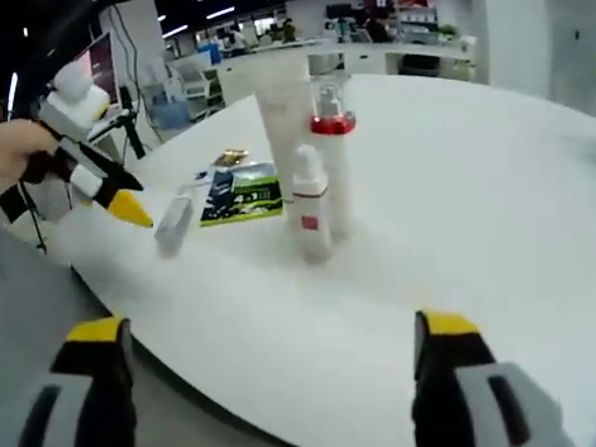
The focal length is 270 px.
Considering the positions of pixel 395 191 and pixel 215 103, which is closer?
pixel 395 191

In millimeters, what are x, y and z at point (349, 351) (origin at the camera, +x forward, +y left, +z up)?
(190, -42, -101)

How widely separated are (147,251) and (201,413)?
22.6cm

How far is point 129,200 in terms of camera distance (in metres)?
0.219

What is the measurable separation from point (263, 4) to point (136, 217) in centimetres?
574.5

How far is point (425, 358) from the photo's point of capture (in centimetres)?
7.5

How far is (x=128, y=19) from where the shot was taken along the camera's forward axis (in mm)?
2717

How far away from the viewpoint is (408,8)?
137.09 inches

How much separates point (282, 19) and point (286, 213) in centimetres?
551.0

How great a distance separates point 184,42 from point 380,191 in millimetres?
5732

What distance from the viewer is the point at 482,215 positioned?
10.71 inches

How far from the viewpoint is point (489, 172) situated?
333 millimetres

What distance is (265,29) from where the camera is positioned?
425.0cm

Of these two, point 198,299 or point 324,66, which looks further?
point 324,66

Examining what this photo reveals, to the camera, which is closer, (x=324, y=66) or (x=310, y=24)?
(x=324, y=66)

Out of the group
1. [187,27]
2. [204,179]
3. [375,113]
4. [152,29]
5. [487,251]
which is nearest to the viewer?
[487,251]

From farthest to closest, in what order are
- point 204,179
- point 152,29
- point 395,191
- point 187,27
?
point 187,27 → point 152,29 → point 204,179 → point 395,191

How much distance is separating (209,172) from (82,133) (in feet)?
0.889

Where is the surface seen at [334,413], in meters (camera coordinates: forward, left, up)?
(0.152, -0.029, -0.135)

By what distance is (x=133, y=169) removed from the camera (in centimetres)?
55.9

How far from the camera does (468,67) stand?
83.16 inches

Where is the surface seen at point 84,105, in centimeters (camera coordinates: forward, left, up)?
(18.5, 21.7, 11.7)

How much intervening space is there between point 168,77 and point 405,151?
3.859 m
